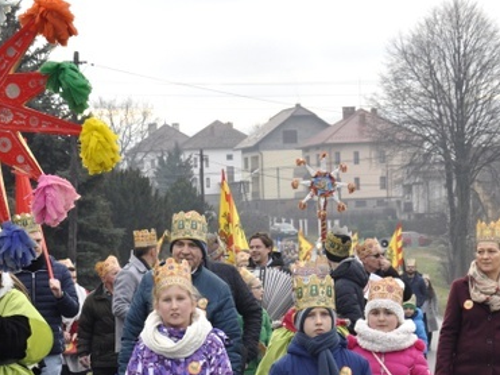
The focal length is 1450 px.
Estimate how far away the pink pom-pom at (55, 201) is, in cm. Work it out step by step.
Opposite edges: (54, 174), (54, 227)
True span ≈ 28.5 cm
Span in pixels = 227 − 174 = 53 px
Distance from the camera = focal length × true span / span in pixels = 1450 × 28.5 / 53 = 779.7 cm
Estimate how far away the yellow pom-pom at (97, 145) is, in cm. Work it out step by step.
Opposite edges: (95, 116), (95, 174)
True span ≈ 32.3 cm
Span in pixels = 174 − 116 = 58 px
Distance from the camera = focal length × true span / span in pixels = 1450 × 32.3 / 58 = 807.5 cm
